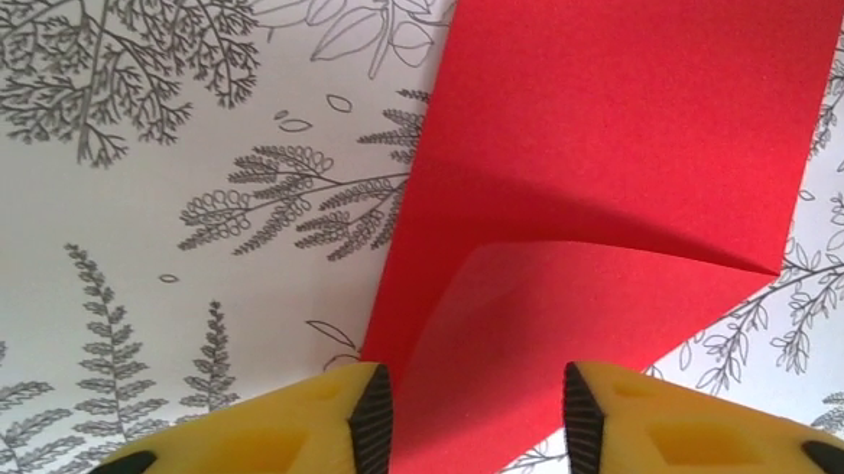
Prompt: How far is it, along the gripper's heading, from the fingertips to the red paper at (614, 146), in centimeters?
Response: 5.7

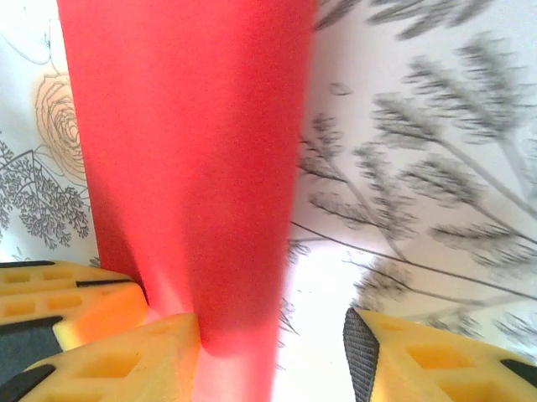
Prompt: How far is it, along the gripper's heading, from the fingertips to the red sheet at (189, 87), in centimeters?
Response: 2.3

